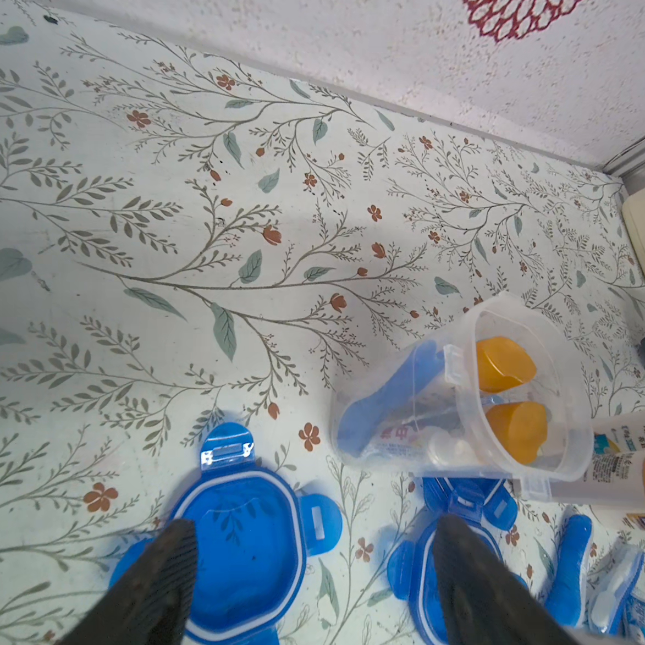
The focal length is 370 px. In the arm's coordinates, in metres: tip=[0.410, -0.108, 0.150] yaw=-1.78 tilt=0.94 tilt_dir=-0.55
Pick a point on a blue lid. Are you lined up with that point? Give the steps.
Blue lid: at (245, 548)
Going straight down, the gripper lands at: (224, 512)
Gap right in the image ≈ 0.014 m
Gap up in the image ≈ -0.017 m
Image right, in the arm's axes = (cos(yaw), sin(yaw)) = (cos(-1.78), sin(-1.78)) = (-0.208, -0.978)
Image up, in the arm's axes = (-sin(yaw), cos(yaw)) = (0.978, -0.208)
Move = gap right · image right + gap up · image up = 0.014 · (-0.208, -0.978) + (-0.017) · (0.978, -0.208) = (-0.020, -0.010) m
New position = tip + move = (0.410, -0.108) + (-0.020, -0.010) = (0.390, -0.118) m
Distance to move = √((-0.020)² + (-0.010)²) = 0.022 m
Lined up (within 0.02 m)? 0.022 ≥ 0.02, so no
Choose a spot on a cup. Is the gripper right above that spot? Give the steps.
Cup: at (462, 400)
Going straight down, the gripper lands at: (224, 512)
Gap right in the image ≈ 0.068 m
Gap up in the image ≈ 0.042 m
Image right, in the arm's axes = (cos(yaw), sin(yaw)) = (cos(-1.78), sin(-1.78)) = (-0.208, -0.978)
Image up, in the arm's axes = (-sin(yaw), cos(yaw)) = (0.978, -0.208)
Move = gap right · image right + gap up · image up = 0.068 · (-0.208, -0.978) + 0.042 · (0.978, -0.208) = (0.027, -0.075) m
New position = tip + move = (0.410, -0.108) + (0.027, -0.075) = (0.437, -0.183) m
Distance to move = √(0.027² + (-0.075)²) = 0.080 m
Lined up (within 0.02 m)? 0.080 ≥ 0.02, so no
